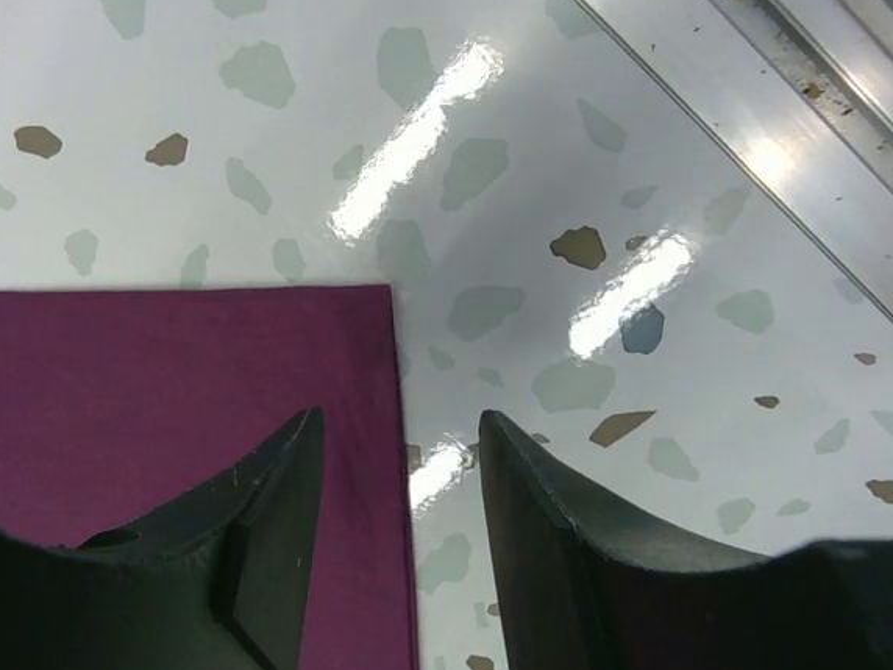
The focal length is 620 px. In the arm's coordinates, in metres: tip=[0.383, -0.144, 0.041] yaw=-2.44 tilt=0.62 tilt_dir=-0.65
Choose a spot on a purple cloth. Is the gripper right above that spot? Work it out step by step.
Purple cloth: pixel (55, 413)
Where the gripper would land: (416, 387)
Gap right in the image ≈ -0.116 m
Gap up in the image ≈ -0.015 m
Image right, in the arm's axes = (cos(yaw), sin(yaw)) = (cos(-2.44), sin(-2.44)) = (-0.764, -0.645)
Image up, in the arm's axes = (-sin(yaw), cos(yaw)) = (0.645, -0.764)
Move = gap right × image right + gap up × image up = -0.116 × (-0.764, -0.645) + (-0.015) × (0.645, -0.764) = (0.079, 0.086) m
New position = tip + move = (0.383, -0.144) + (0.079, 0.086) = (0.462, -0.058) m
Distance to move = √(0.079² + 0.086²) = 0.117 m
Lined up (within 0.02 m)? 0.117 ≥ 0.02, so no
